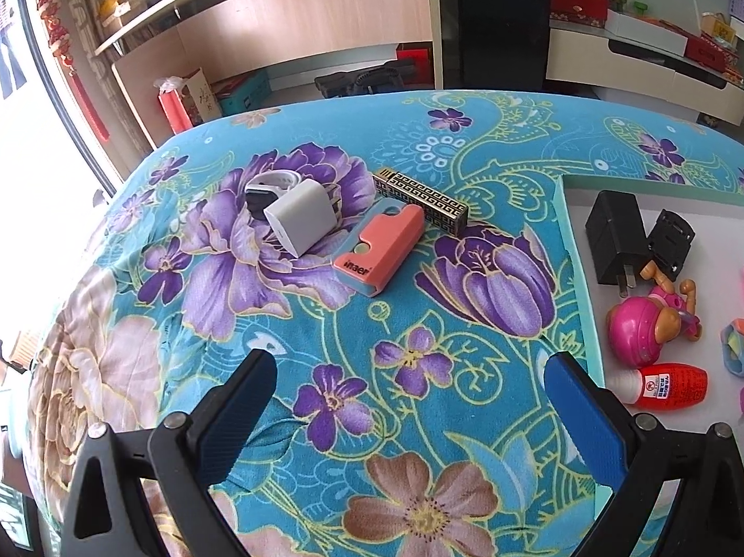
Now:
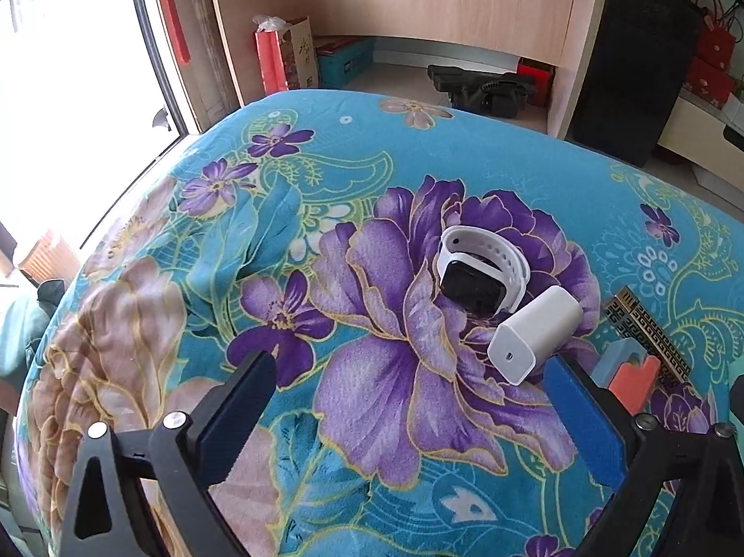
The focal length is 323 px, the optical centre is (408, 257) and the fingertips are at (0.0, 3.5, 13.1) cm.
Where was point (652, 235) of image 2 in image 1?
[436, 129]
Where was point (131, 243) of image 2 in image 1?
[84, 264]
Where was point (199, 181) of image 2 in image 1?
[121, 212]
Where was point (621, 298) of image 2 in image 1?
[379, 175]
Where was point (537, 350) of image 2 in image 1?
[283, 222]
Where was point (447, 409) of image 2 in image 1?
[251, 283]
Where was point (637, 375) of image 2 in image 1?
[389, 222]
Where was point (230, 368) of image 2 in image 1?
[140, 304]
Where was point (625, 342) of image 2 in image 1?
[379, 203]
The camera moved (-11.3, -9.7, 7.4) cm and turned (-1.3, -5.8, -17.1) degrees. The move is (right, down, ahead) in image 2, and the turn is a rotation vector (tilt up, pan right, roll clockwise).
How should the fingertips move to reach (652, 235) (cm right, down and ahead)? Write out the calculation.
In image 1: (436, 129)
Lens distortion: too large to triangulate
Estimated depth ≈ 21.7 cm
Right of the camera ≈ 20.8 cm
Down from the camera ≈ -1.9 cm
Offset = (right, down, depth) − fingertips = (20.8, -1.9, 21.7) − (0.0, 3.5, 13.1) = (20.8, -5.4, 8.6) cm
Would closing now pinch that exact spot? no
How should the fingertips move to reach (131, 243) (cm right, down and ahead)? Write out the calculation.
In image 1: (84, 264)
Lens distortion: too large to triangulate
Estimated depth ≈ 20.0 cm
Right of the camera ≈ -23.7 cm
Down from the camera ≈ -1.2 cm
Offset = (right, down, depth) − fingertips = (-23.7, -1.2, 20.0) − (0.0, 3.5, 13.1) = (-23.7, -4.7, 6.9) cm
Would closing now pinch that exact spot? no
